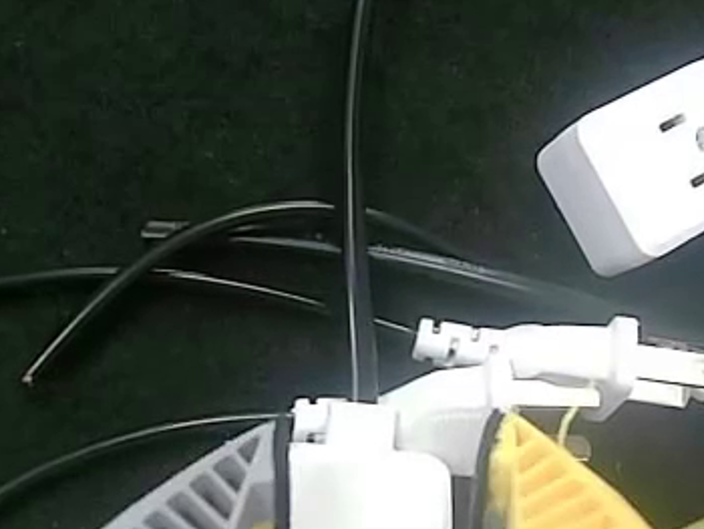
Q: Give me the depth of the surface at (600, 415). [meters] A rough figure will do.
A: 0.15 meters.
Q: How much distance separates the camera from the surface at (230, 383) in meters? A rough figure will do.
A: 0.16 meters.
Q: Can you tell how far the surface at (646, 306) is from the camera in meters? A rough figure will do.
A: 0.18 meters.
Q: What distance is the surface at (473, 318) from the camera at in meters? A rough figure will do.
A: 0.17 meters.
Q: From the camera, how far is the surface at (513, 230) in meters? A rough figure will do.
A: 0.18 meters.
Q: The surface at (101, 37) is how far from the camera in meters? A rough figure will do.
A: 0.17 meters.
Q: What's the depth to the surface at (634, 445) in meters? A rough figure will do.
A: 0.17 meters.
